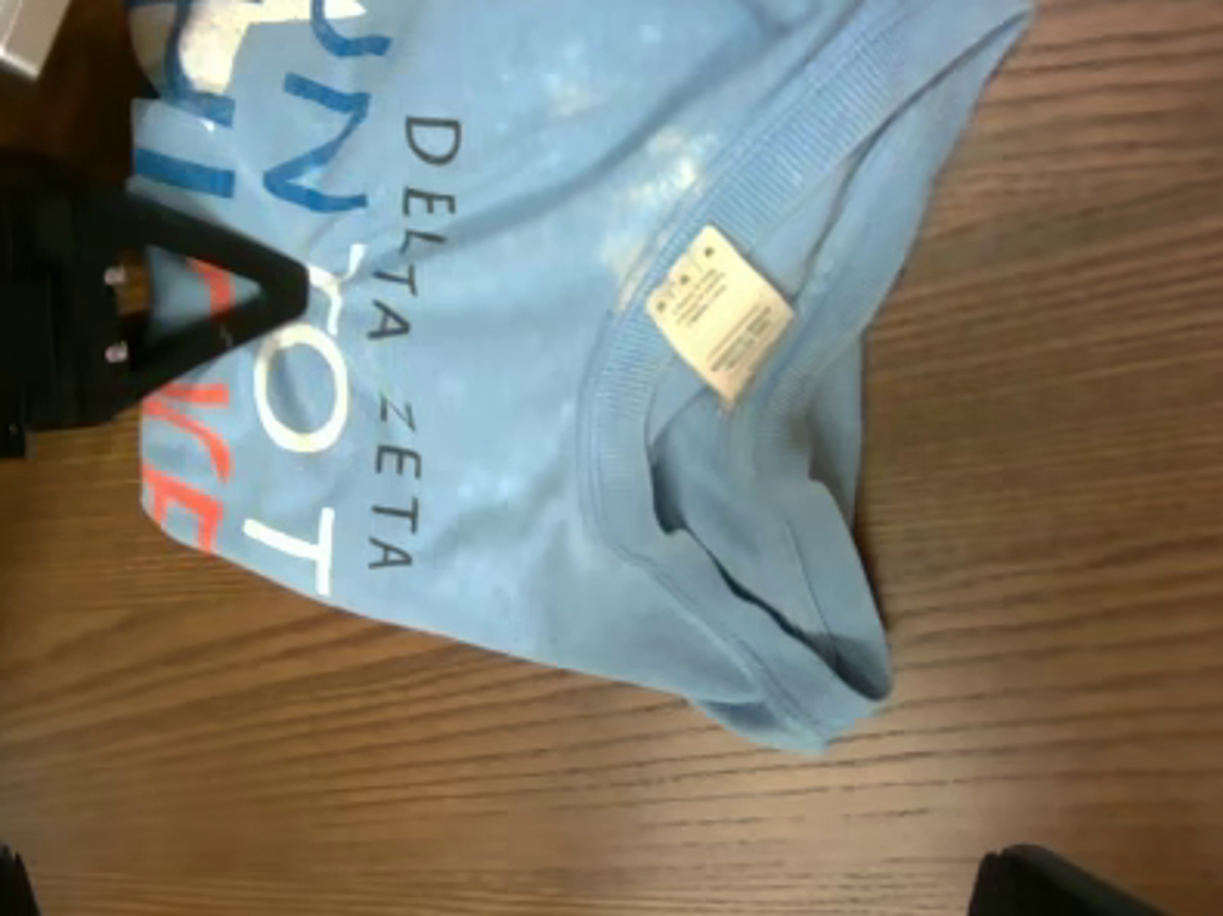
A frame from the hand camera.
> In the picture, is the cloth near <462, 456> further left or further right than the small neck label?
Left.
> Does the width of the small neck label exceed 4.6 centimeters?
No.
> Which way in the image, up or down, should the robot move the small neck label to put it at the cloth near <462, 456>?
Down.
